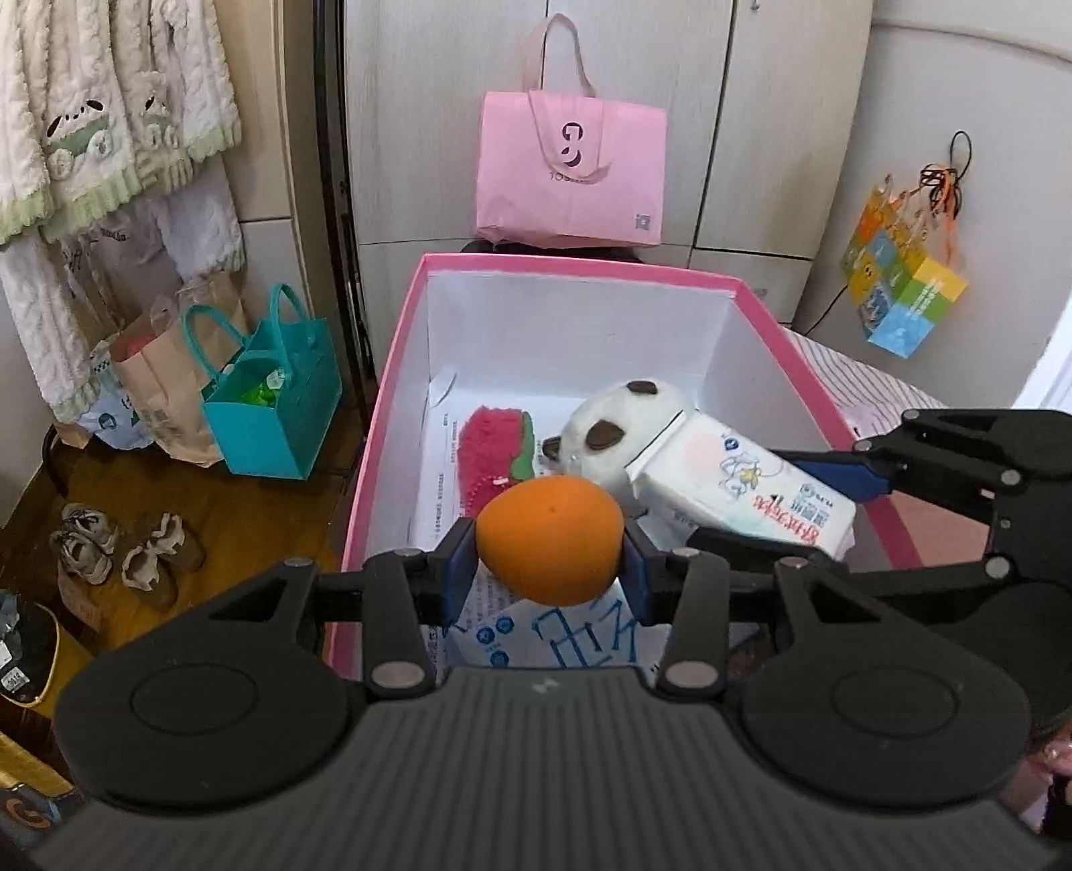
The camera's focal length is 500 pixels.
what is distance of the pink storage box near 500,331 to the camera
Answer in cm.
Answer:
31.6 cm
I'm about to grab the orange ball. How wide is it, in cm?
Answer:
4.0 cm
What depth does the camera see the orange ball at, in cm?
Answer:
12.7 cm
